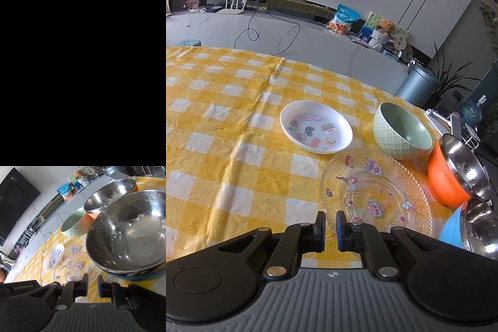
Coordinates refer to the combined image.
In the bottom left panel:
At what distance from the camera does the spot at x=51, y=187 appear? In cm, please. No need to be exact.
Estimated at 133 cm.

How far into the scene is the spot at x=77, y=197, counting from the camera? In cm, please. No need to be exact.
The spot at x=77, y=197 sits about 129 cm away.

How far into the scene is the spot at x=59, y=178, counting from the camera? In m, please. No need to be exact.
It's about 1.28 m away.

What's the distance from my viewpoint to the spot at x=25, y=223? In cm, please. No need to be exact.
152 cm, roughly.

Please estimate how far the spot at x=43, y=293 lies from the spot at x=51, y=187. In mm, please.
Roughly 1627 mm.

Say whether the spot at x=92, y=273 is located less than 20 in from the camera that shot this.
yes

